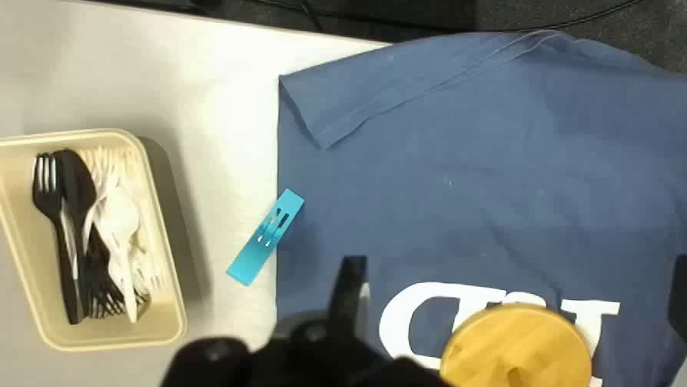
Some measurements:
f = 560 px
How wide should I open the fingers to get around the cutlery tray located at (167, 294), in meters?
It measures about 0.156 meters.

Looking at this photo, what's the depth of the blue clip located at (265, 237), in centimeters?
That's 50.2 centimeters.

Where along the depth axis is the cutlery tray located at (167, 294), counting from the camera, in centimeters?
The cutlery tray located at (167, 294) sits about 59.2 centimeters away.

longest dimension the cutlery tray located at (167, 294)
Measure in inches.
8.9 inches end to end.

